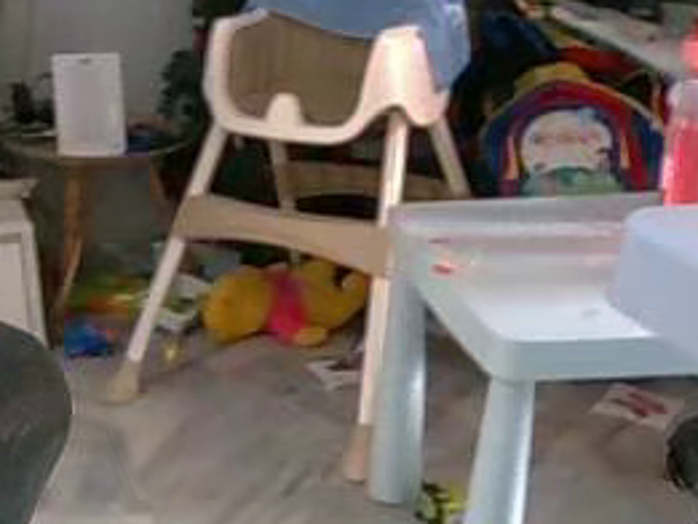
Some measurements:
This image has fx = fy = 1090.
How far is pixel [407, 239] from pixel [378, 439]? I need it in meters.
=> Around 0.33 meters.
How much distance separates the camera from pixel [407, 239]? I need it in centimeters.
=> Estimated at 141 centimeters.
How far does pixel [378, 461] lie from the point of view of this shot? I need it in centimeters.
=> Approximately 158 centimeters.
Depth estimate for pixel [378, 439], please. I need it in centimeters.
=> It's roughly 157 centimeters from the lens.
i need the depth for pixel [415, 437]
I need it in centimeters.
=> I'd estimate 157 centimeters.
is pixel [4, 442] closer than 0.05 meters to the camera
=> no
